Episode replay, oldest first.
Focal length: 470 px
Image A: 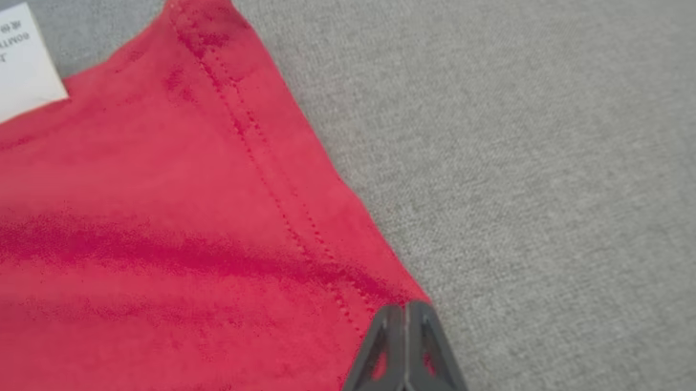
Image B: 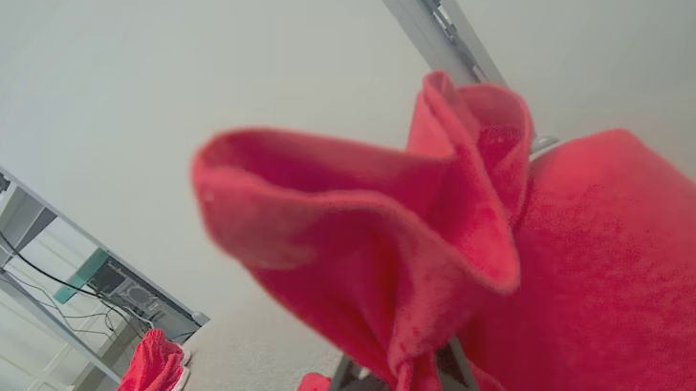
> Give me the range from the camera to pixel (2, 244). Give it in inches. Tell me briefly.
It's about 54.5 in away.
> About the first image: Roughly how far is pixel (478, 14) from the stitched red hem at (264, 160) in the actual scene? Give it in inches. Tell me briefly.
3.3 in or so.
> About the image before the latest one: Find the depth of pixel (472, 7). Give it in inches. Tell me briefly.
6.3 in from the camera.
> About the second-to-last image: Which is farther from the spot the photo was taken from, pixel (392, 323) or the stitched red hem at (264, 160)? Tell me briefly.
Farther: the stitched red hem at (264, 160)
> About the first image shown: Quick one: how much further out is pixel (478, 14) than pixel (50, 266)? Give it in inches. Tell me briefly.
1.6 in behind.
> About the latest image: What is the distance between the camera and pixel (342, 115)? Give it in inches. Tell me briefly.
Approximately 29.8 in.
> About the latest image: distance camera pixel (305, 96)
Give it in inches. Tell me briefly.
29.9 in or so.
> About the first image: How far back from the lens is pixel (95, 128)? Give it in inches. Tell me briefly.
Looks like 5.7 in.
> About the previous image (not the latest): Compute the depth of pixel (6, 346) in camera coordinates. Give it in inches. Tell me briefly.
Somewhere near 4.2 in.
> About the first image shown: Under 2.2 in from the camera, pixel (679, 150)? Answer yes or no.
No
